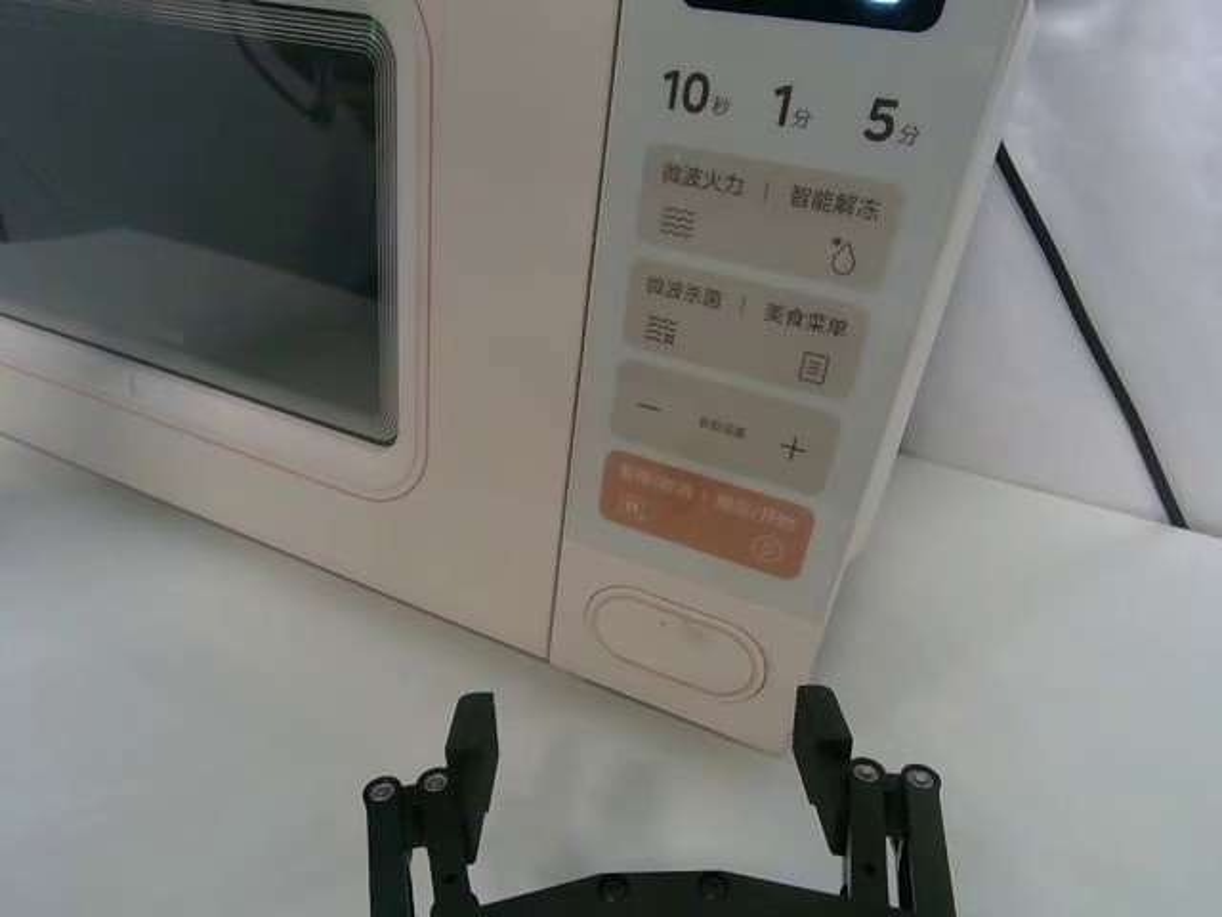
What's your best estimate of how long the button at 655,635 is?
Answer:
around 56 millimetres
